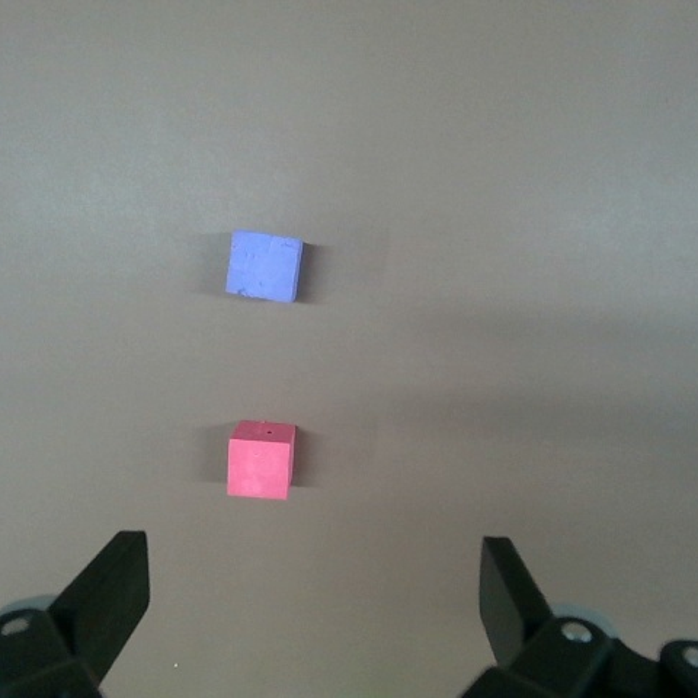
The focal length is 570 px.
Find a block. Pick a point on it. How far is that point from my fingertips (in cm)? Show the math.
Where the fingertips would meet: at (315, 568), depth ≈ 16.4 cm
Block: at (263, 269), depth ≈ 51.8 cm
Forward = object depth - fingertip depth = 51.8 - 16.4 = 35.4 cm
Right of the fingertips ≈ -6.9 cm
Down from the fingertips ≈ -14.1 cm
Distance = √(forward² + right² + down²) = √(35.4² + (-6.9)² + (-14.1)²) = 38.7 cm
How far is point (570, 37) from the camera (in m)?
0.54
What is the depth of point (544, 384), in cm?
60.2
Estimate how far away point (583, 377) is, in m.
0.60
